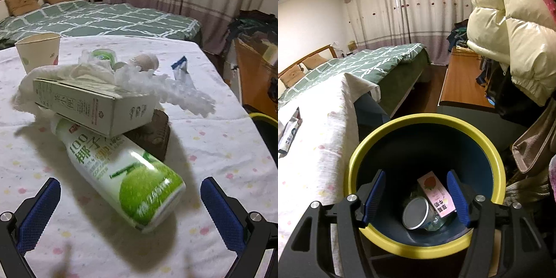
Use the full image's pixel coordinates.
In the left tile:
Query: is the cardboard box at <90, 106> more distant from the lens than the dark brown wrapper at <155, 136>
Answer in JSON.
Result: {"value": false}
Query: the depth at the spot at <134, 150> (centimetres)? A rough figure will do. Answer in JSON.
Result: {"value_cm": 13}
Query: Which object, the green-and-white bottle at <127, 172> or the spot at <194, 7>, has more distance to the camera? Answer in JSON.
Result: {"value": "spot at <194, 7>"}
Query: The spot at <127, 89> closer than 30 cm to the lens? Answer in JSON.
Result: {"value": true}
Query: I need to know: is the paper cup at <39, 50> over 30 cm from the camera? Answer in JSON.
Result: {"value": false}
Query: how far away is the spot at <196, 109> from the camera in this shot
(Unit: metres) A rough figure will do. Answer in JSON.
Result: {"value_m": 0.14}
